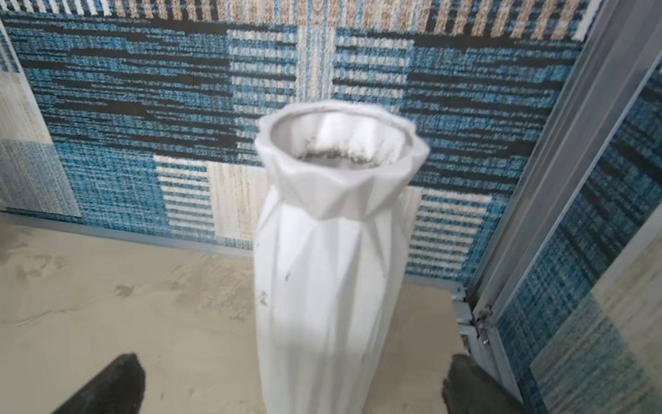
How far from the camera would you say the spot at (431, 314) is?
36.6cm.

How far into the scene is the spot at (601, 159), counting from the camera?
28.3cm.

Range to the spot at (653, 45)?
24.0cm.

